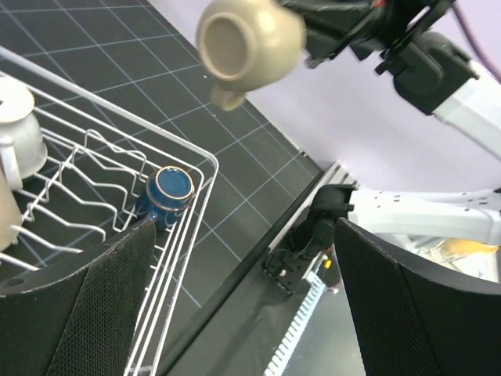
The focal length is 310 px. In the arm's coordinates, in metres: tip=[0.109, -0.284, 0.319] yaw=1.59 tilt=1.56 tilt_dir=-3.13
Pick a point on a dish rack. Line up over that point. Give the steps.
Dish rack: pixel (77, 203)
Spot straight below the gripper: (121, 350)
Gap right in the image ≈ -0.104 m
Gap up in the image ≈ 0.175 m
Image right, in the arm's axes = (cos(yaw), sin(yaw)) = (cos(1.59), sin(1.59)) = (-0.019, 1.000)
Image up, in the arm's axes = (-sin(yaw), cos(yaw)) = (-1.000, -0.019)
Move = gap right * image right + gap up * image up = -0.104 * (-0.019, 1.000) + 0.175 * (-1.000, -0.019) = (-0.173, -0.107) m
New position = tip + move = (0.109, -0.284) + (-0.173, -0.107) = (-0.064, -0.391) m
Length of the move = sqrt((-0.173)^2 + (-0.107)^2) = 0.203 m
Lined up before moving (within 0.02 m)? 0.203 >= 0.02, so no
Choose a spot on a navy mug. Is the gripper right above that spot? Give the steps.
Navy mug: pixel (166, 197)
Spot straight below the gripper: (121, 350)
Gap right in the image ≈ -0.003 m
Gap up in the image ≈ 0.152 m
Image right, in the arm's axes = (cos(yaw), sin(yaw)) = (cos(1.59), sin(1.59)) = (-0.019, 1.000)
Image up, in the arm's axes = (-sin(yaw), cos(yaw)) = (-1.000, -0.019)
Move = gap right * image right + gap up * image up = -0.003 * (-0.019, 1.000) + 0.152 * (-1.000, -0.019) = (-0.152, -0.006) m
New position = tip + move = (0.109, -0.284) + (-0.152, -0.006) = (-0.043, -0.290) m
Length of the move = sqrt((-0.152)^2 + (-0.006)^2) = 0.152 m
Lined up (within 0.02 m)? 0.152 >= 0.02, so no
